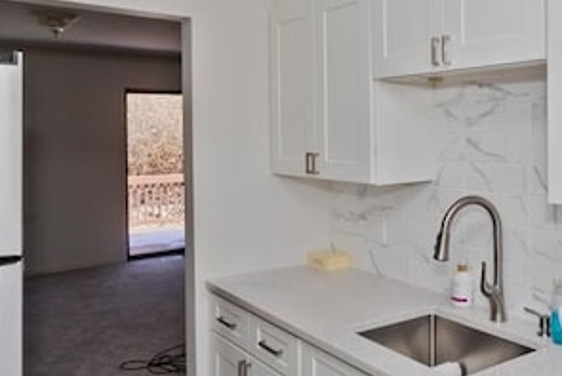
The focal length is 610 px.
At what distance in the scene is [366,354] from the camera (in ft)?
5.73

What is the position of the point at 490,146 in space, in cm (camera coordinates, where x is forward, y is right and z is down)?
(204, 74, -15)

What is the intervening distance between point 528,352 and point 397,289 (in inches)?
29.5

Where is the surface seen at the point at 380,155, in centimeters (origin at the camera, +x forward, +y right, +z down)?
(220, 37, -12)

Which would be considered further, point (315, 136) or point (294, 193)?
point (294, 193)

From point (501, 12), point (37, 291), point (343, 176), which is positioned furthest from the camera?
point (37, 291)

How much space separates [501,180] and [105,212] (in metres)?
6.33

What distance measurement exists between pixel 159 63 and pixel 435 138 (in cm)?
603

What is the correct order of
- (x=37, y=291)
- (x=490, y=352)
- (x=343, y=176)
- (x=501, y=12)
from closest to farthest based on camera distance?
(x=501, y=12)
(x=490, y=352)
(x=343, y=176)
(x=37, y=291)

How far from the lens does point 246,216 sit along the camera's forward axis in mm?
2896

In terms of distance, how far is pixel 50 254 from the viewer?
7.39 meters

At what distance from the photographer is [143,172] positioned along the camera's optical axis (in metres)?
8.11

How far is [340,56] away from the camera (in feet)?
7.65

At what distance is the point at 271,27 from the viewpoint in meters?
2.85

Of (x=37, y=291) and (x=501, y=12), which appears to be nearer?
(x=501, y=12)

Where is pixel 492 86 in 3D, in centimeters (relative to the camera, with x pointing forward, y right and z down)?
(202, 74, -35)

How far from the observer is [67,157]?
7.40 metres

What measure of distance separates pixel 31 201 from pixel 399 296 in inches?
228

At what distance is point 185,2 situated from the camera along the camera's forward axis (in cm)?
273

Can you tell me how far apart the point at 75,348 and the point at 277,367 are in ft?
10.3

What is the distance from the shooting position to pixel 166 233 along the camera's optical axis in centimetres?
871

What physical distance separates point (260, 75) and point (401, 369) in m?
1.68

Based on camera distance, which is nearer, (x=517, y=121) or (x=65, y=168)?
(x=517, y=121)
